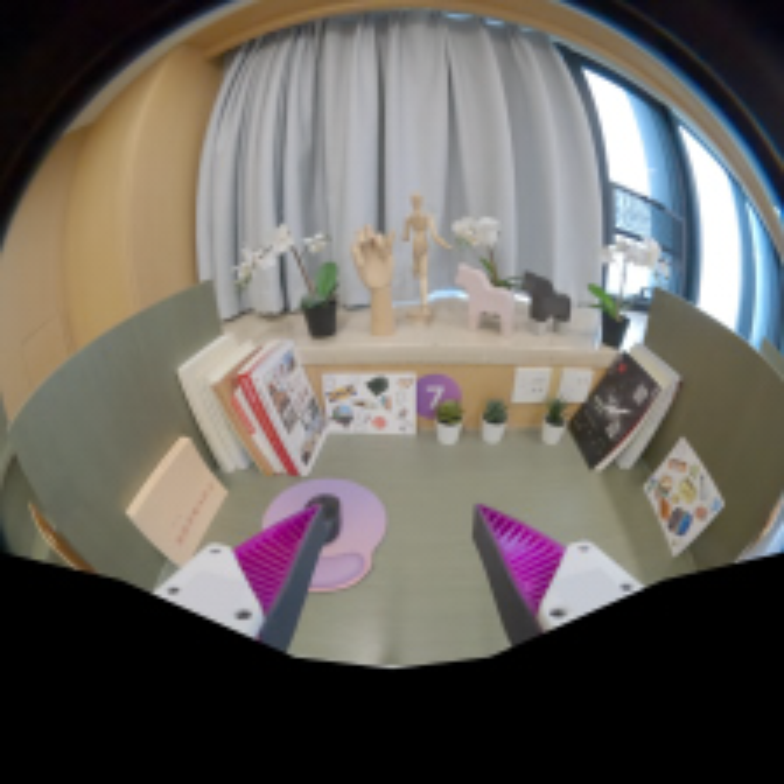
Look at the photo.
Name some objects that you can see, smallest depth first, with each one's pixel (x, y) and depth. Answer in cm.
1. purple mouse pad: [344, 558], 42.7 cm
2. beige book: [180, 498], 43.2 cm
3. red book: [246, 386], 50.9 cm
4. beige book: [194, 372], 51.0 cm
5. beige book: [225, 386], 51.5 cm
6. black book: [624, 397], 52.8 cm
7. red book: [278, 383], 56.6 cm
8. small potted plant: [614, 320], 58.1 cm
9. wooden hand model: [372, 257], 60.7 cm
10. black horse figurine: [547, 302], 63.5 cm
11. white potted orchid: [470, 232], 64.2 cm
12. small potted plant: [554, 425], 64.5 cm
13. pink horse figurine: [484, 295], 64.8 cm
14. small potted plant: [495, 414], 65.1 cm
15. wooden mannequin figure: [418, 222], 65.3 cm
16. small potted plant: [449, 414], 65.9 cm
17. small potted plant: [320, 302], 66.4 cm
18. white potted orchid: [320, 299], 68.2 cm

